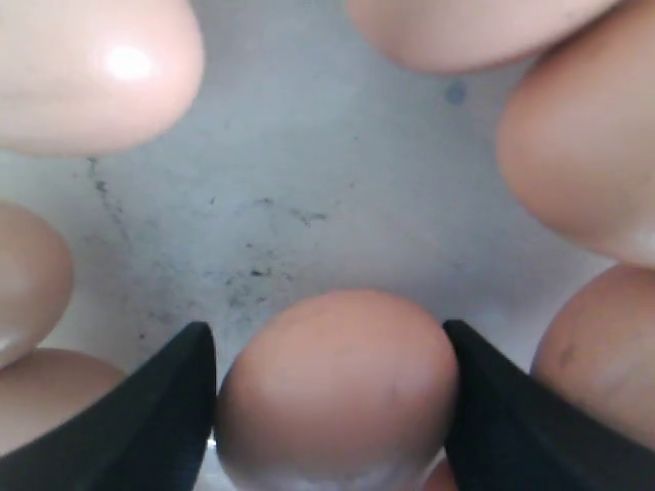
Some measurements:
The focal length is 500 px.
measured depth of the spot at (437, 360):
9 centimetres
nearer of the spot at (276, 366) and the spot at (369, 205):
The spot at (276, 366)
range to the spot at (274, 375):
9 centimetres
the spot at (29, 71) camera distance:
6 centimetres
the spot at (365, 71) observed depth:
10 centimetres
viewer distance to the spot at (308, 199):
11 centimetres
